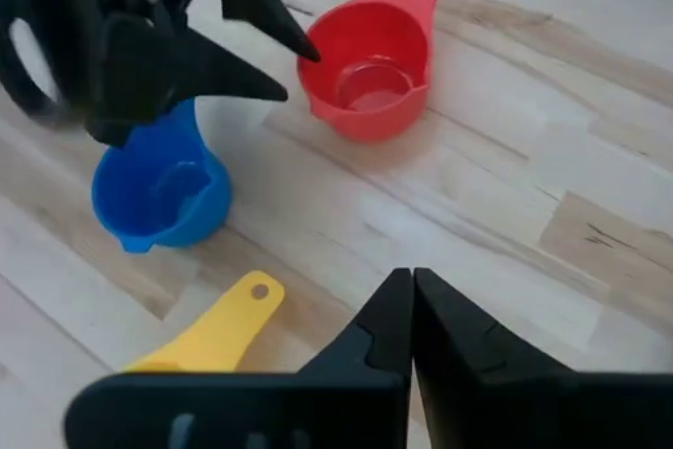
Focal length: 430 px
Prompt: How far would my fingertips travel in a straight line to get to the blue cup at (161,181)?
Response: 260 mm

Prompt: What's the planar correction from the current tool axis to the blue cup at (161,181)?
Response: left 163 mm / down 30 mm

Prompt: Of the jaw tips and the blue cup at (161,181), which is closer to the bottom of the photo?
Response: the jaw tips

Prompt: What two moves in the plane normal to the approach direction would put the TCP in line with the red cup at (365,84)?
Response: left 16 mm / up 34 mm

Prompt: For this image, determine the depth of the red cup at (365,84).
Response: 312 mm

